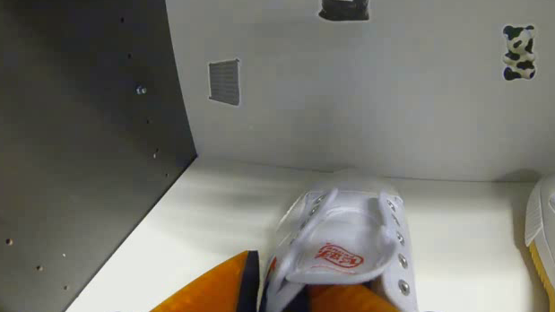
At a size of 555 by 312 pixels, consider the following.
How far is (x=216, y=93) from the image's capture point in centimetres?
24.0

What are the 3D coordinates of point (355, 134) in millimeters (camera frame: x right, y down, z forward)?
(65, -20, 230)

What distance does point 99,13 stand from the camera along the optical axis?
0.137m

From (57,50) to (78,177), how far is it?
0.294ft

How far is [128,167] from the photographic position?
0.200 m

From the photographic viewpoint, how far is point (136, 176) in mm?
211

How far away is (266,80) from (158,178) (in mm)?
136

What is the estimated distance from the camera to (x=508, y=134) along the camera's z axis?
187 millimetres

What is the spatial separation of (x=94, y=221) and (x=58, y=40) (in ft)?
0.447

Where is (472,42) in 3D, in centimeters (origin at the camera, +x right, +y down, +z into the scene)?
(13.8, -8.4, 15.2)

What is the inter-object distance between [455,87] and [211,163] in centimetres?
24.2

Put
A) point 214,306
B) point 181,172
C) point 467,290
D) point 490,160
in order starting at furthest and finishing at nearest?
point 181,172 > point 490,160 > point 467,290 > point 214,306

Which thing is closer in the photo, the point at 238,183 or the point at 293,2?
the point at 293,2

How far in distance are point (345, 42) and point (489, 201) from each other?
215mm

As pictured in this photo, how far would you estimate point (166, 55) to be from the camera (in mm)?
216

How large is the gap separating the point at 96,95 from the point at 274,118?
0.144 m

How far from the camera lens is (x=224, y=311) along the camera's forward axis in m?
0.085

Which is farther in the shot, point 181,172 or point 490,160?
point 181,172

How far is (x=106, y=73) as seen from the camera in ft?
0.523

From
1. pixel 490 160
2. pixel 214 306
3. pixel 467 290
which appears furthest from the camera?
pixel 490 160

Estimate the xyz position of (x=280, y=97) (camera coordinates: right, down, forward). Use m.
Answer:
(0.002, -0.053, 0.226)

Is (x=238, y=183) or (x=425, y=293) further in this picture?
(x=238, y=183)

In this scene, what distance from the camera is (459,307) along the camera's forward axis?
14.1cm
